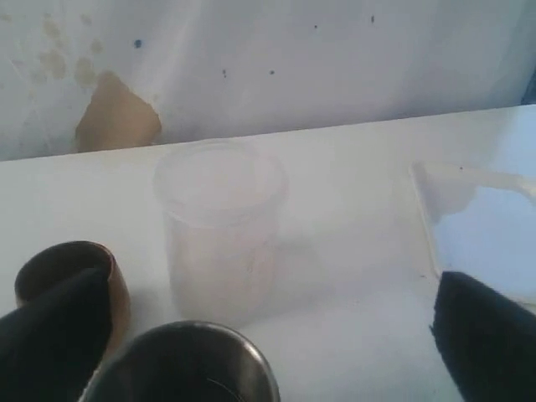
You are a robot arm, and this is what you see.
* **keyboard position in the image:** Not in frame.
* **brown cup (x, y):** (68, 268)
